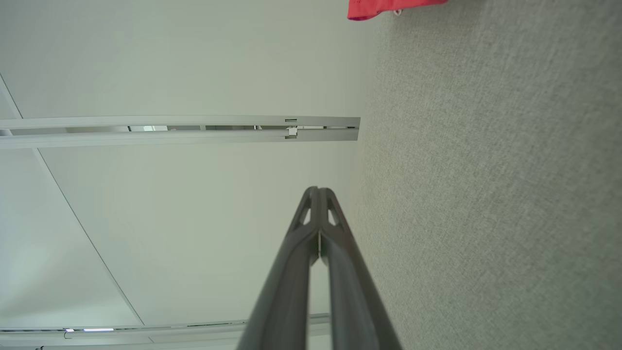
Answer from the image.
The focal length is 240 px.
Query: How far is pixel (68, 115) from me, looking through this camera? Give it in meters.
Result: 0.545 m
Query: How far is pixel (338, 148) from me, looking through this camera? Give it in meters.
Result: 0.688 m
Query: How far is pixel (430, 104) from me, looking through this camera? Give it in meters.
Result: 0.196 m
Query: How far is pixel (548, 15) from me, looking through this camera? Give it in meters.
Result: 0.104 m
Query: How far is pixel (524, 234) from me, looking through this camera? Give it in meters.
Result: 0.123 m
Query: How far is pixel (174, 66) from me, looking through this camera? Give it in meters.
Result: 0.522 m
